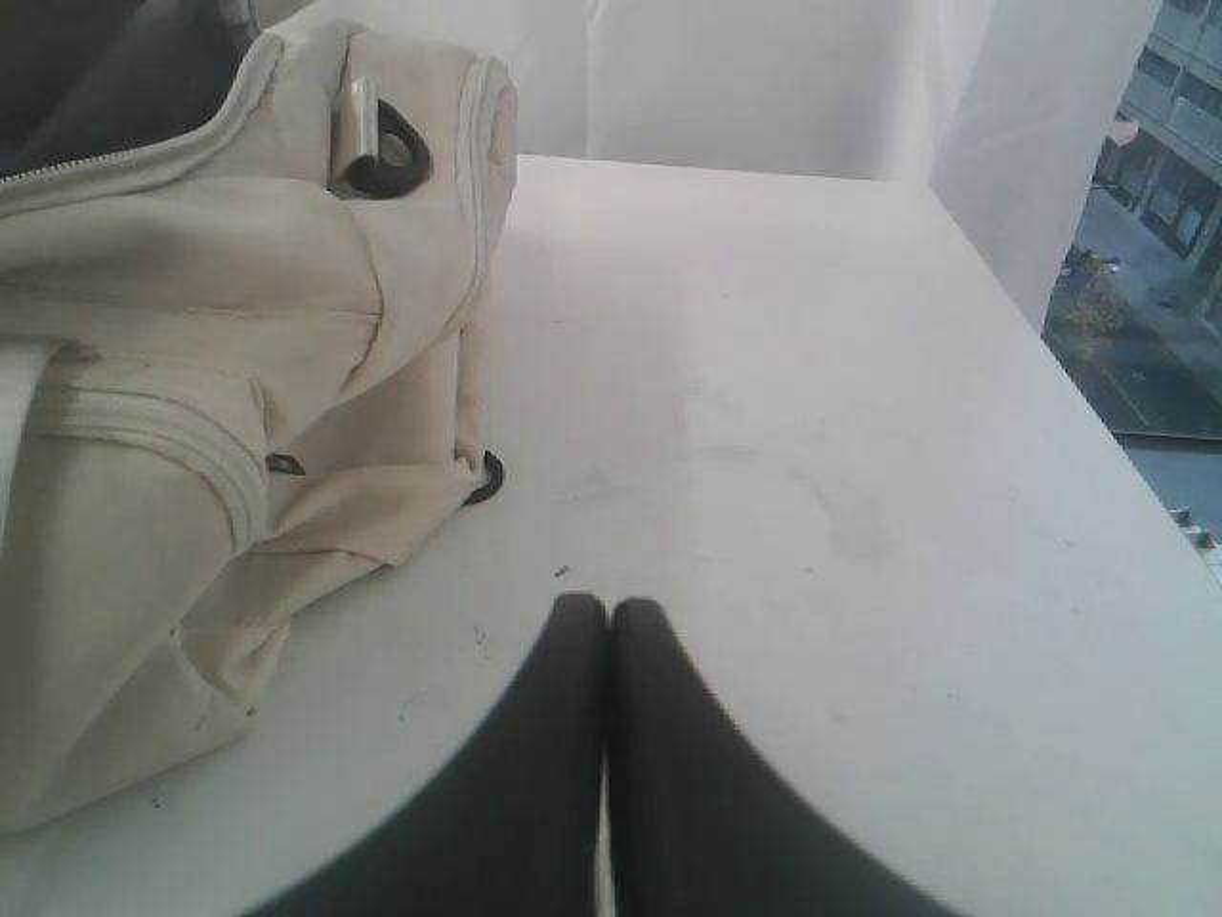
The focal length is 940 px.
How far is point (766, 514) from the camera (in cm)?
39.3
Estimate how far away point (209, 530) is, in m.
0.230
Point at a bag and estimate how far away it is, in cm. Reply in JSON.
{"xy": [243, 362], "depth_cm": 24.0}
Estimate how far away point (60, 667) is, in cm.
22.4
